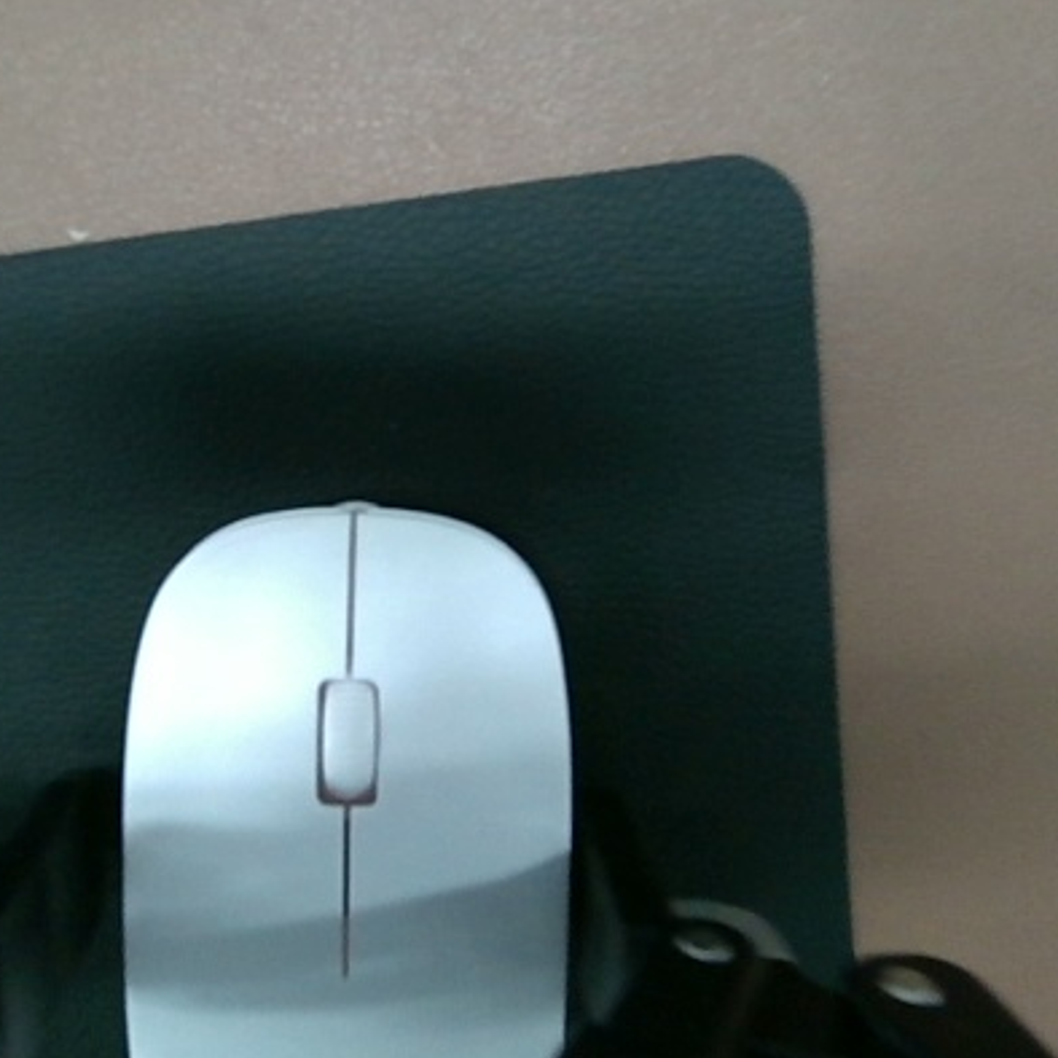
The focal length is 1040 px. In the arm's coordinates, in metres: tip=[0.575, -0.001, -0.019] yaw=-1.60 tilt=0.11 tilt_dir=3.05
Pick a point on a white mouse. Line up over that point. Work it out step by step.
White mouse: at (345, 777)
Where the gripper would land: (332, 829)
Error right in the picture ≈ 0.004 m
Error up in the picture ≈ 0.028 m
Picture right, in the arm's axes = (cos(yaw), sin(yaw)) = (cos(-1.60), sin(-1.60)) = (-0.029, -1.000)
Picture up, in the arm's axes = (-sin(yaw), cos(yaw)) = (1.000, -0.029)
Move = error right * picture right + error up * picture up = 0.004 * (-0.029, -1.000) + 0.028 * (1.000, -0.029) = (0.028, -0.005) m
Goal = tip + move = (0.575, -0.001) + (0.028, -0.005) = (0.603, -0.006) m
Distance to move = sqrt(0.028^2 + (-0.005)^2) = 0.028 m
Lined up before the move (within 0.02 m)? 0.028 >= 0.02, so no
